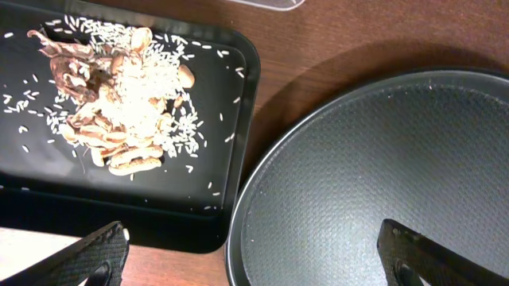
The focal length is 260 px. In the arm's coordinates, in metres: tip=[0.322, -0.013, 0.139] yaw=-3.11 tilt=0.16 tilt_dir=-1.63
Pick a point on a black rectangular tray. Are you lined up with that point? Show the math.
Black rectangular tray: at (64, 198)
Spot straight below the gripper: (251, 133)
Gap right in the image ≈ -0.184 m
Gap up in the image ≈ -0.066 m
Image right, in the arm's axes = (cos(yaw), sin(yaw)) = (cos(-3.11), sin(-3.11)) = (-1.000, -0.032)
Image up, in the arm's axes = (-sin(yaw), cos(yaw)) = (0.032, -1.000)
Move = gap right × image right + gap up × image up = -0.184 × (-1.000, -0.032) + (-0.066) × (0.032, -1.000) = (0.182, 0.072) m
Goal = tip + move = (0.322, -0.013) + (0.182, 0.072) = (0.504, 0.059) m
Length of the move = √(0.182² + 0.072²) = 0.196 m
Lined up (within 0.02 m)? 0.196 ≥ 0.02, so no
